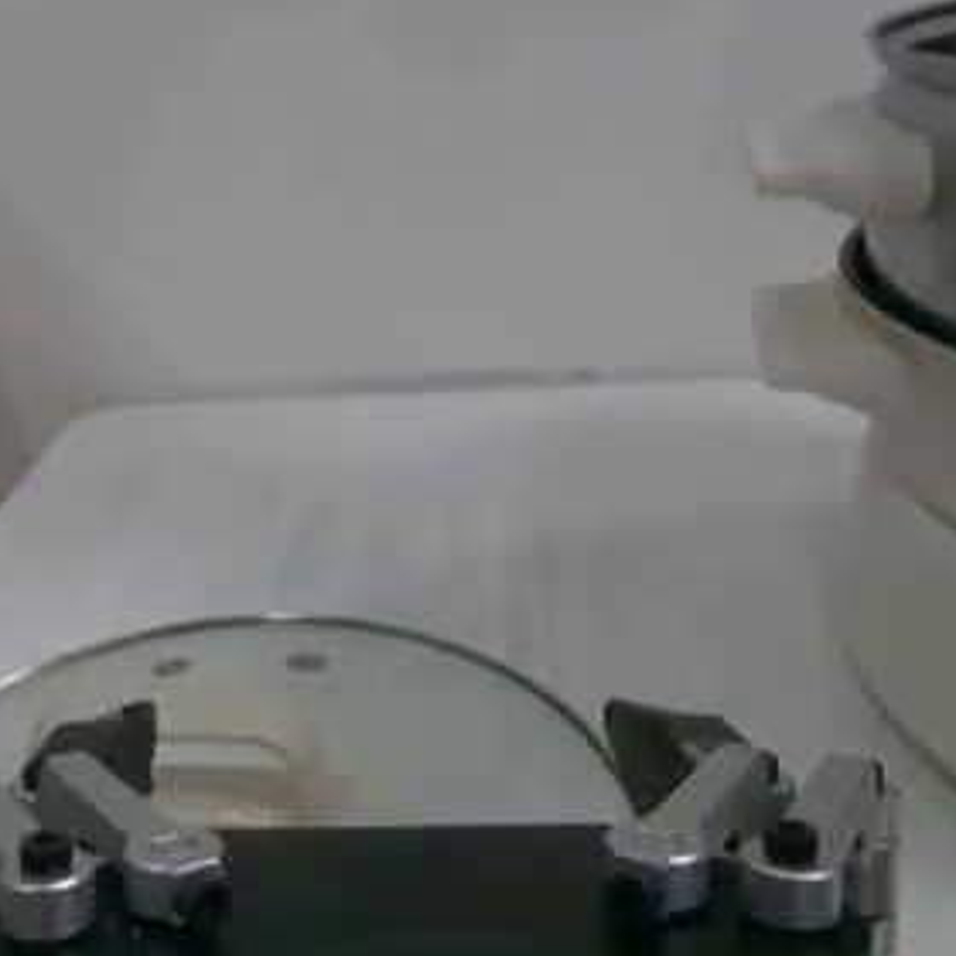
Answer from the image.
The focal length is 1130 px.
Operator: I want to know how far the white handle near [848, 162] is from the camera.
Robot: About 31.0 centimetres
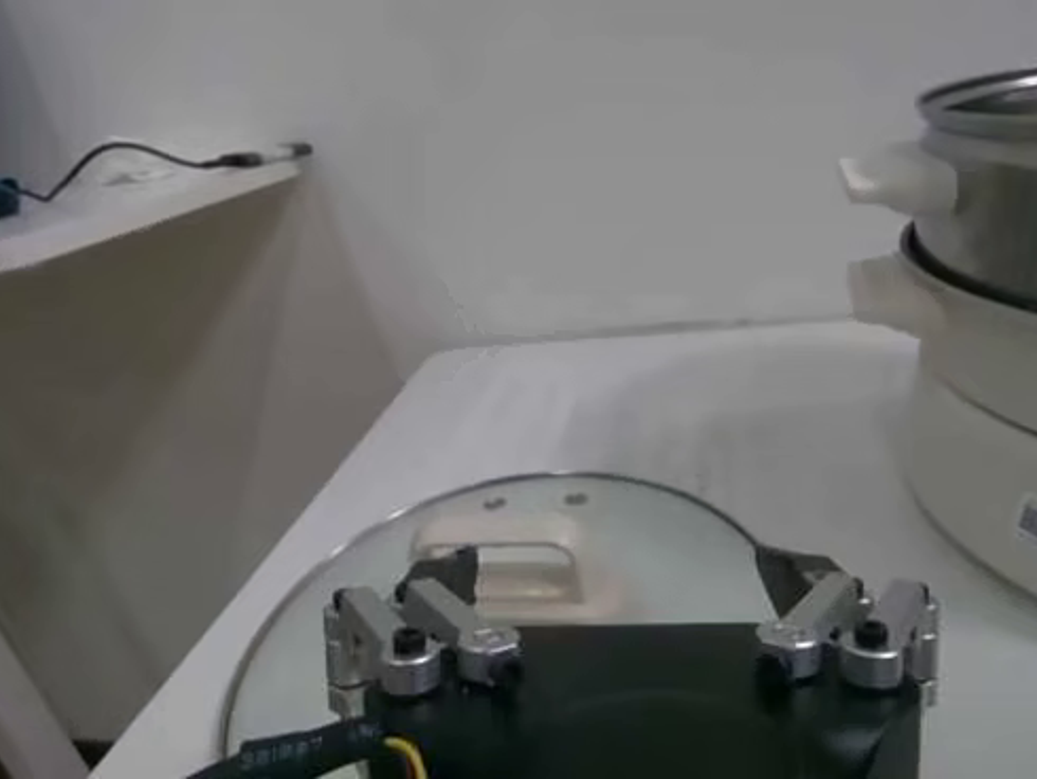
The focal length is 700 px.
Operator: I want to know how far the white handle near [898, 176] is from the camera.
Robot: About 31.3 centimetres
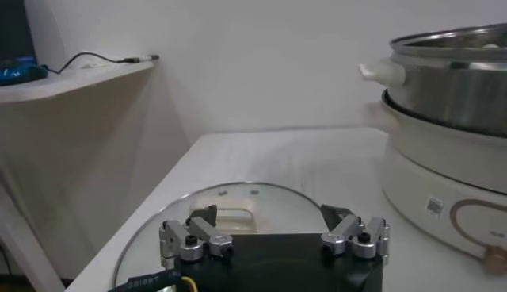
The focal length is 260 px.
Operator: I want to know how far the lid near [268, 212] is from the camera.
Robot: About 39.0 centimetres
